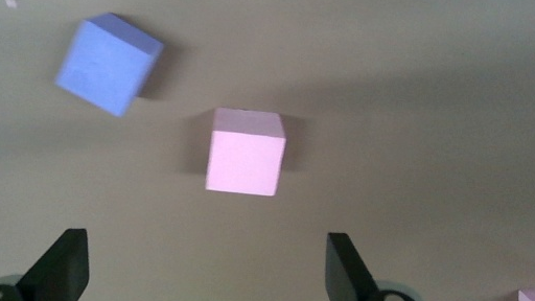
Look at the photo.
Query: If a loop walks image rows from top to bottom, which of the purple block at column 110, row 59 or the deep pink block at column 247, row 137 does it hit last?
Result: The deep pink block.
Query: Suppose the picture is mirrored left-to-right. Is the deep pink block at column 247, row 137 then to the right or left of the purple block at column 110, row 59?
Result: Left.
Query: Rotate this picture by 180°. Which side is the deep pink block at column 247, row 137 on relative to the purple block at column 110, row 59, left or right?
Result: Left.
